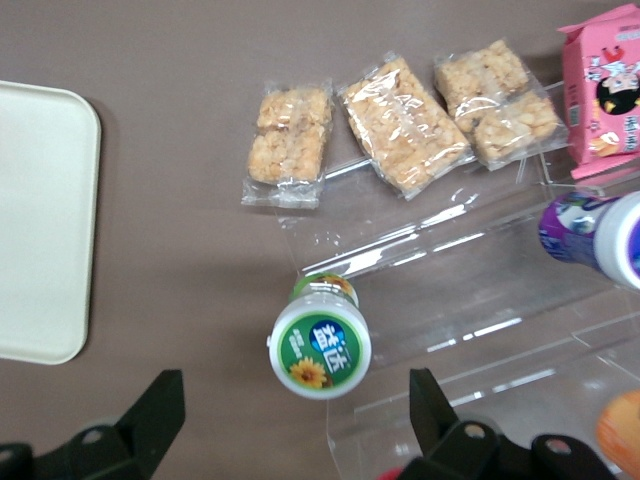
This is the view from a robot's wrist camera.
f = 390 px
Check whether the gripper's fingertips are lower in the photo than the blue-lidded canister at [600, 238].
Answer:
yes
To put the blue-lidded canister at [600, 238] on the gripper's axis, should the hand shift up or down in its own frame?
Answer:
up
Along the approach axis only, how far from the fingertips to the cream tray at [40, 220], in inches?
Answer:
8.9 in
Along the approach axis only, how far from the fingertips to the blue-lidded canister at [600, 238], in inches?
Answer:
2.3 in
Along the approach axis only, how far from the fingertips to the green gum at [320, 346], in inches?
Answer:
1.9 in
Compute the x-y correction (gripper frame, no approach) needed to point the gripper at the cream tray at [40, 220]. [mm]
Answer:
left 270 mm / up 44 mm
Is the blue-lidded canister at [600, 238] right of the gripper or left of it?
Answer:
right
